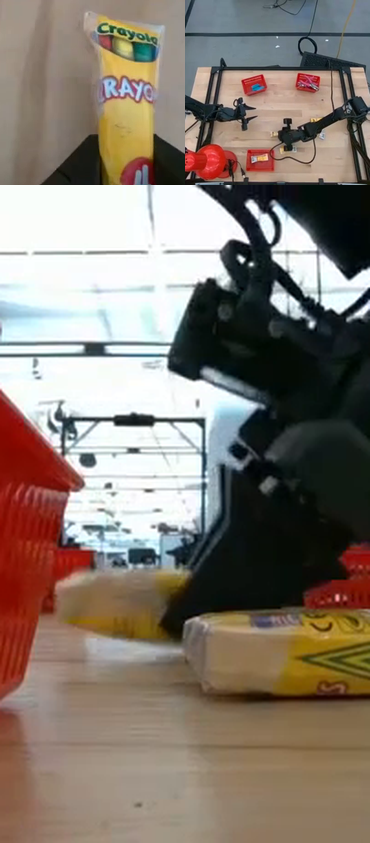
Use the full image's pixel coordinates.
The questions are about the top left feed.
The yellow crayon packet at (127,104) is at a depth of 90mm.
Of pixel (75,174) and pixel (122,26), the more remote from the camera is pixel (122,26).
Measured in 3D, the distance from pixel (75,174) to the yellow crayon packet at (127,104) is 29mm.
The z-distance from the camera to pixel (138,159) is 84mm.
The distance from the camera to pixel (44,165) is 113mm.
When pixel (86,108) and pixel (172,22) are compared by camera distance, the farther is pixel (172,22).
The distance between the lens and pixel (120,3) is 153mm.
